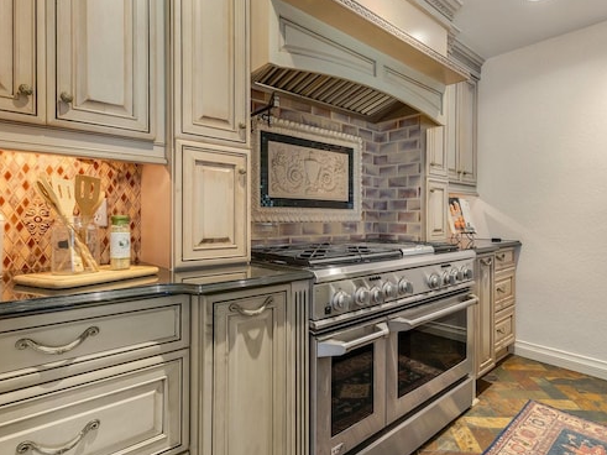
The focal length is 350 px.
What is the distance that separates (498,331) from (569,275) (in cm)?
73

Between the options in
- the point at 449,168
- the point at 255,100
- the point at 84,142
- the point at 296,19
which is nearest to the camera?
the point at 84,142

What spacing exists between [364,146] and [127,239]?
1.73 meters

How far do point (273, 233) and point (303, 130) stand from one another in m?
0.64

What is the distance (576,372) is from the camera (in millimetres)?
2636

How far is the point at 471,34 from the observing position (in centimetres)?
273

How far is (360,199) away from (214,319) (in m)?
1.55

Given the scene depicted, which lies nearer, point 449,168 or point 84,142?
point 84,142

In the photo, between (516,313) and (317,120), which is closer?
(317,120)

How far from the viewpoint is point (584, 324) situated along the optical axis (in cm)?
262

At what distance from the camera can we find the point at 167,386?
3.82 feet

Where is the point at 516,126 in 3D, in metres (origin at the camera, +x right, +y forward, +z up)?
(1.87, 2.94, 0.89)

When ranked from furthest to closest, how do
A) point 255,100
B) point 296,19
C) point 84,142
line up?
point 255,100
point 296,19
point 84,142

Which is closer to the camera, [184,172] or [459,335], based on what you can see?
[184,172]

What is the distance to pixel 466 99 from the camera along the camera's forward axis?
3.03 m

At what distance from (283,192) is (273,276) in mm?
852

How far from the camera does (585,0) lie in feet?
7.27

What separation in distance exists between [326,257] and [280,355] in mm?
437

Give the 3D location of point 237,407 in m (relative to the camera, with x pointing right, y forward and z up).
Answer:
(-0.22, 1.24, -0.61)

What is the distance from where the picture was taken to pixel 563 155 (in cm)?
268

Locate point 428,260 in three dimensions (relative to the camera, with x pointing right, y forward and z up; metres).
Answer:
(0.68, 1.86, -0.18)

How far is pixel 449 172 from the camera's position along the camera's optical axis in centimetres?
287

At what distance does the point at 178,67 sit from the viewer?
1.36m
